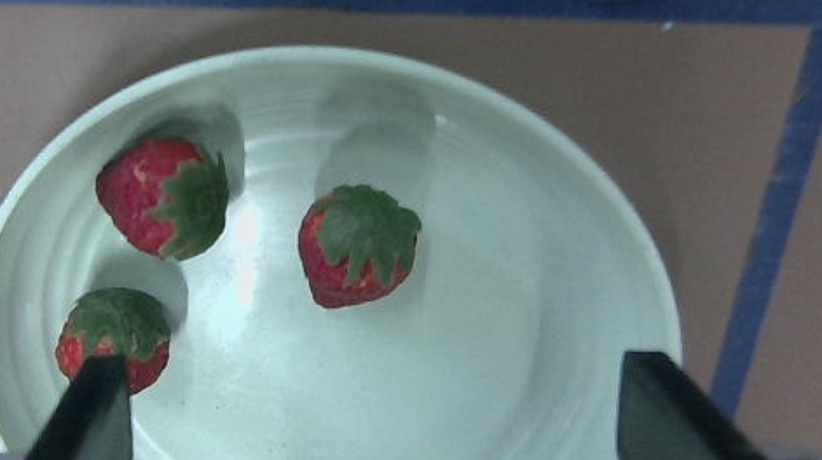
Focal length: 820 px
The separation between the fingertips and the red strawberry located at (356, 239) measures 0.049 m.
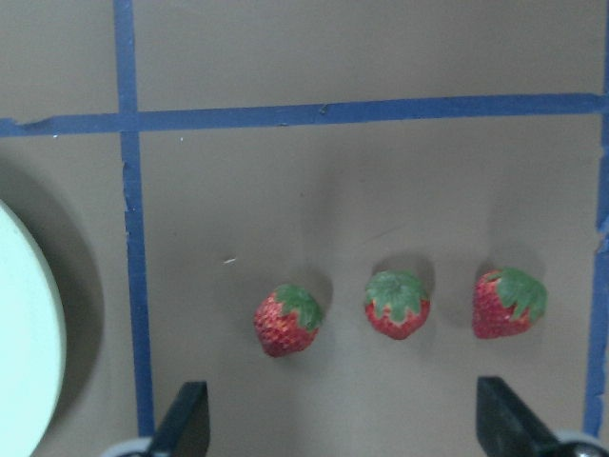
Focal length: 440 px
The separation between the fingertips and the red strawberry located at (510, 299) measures 0.090 m.
